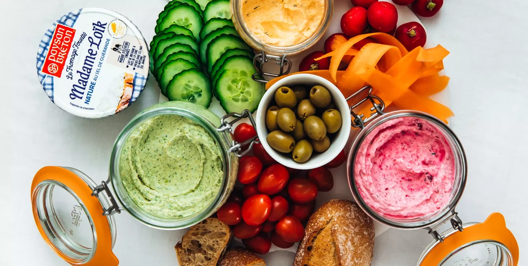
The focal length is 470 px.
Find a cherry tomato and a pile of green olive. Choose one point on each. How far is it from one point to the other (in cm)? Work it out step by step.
Cherry tomato: at (273, 179), depth ≈ 41.8 cm
Pile of green olive: at (302, 121), depth ≈ 38.7 cm
Gap in the image plane ≈ 5.5 cm
Depth gap = 41.8 − 38.7 = 3.1 cm
Total distance = √(gap in the image plane² + depth gap²) = √(5.5² + 3.1²) = 6.3 cm
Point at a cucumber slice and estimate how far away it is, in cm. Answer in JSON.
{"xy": [239, 90], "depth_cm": 42.7}
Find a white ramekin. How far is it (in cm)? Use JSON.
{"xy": [315, 156], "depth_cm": 38.9}
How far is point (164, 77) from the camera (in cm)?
42.8
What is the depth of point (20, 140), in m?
0.480
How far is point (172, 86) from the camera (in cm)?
42.4
